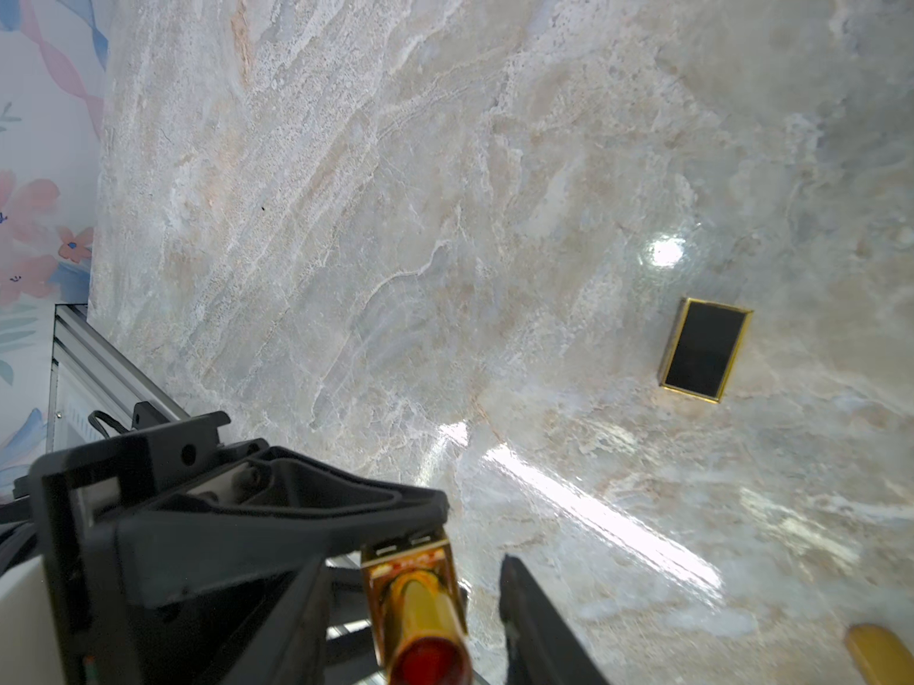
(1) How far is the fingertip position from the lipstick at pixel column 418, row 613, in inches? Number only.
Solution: 0.6
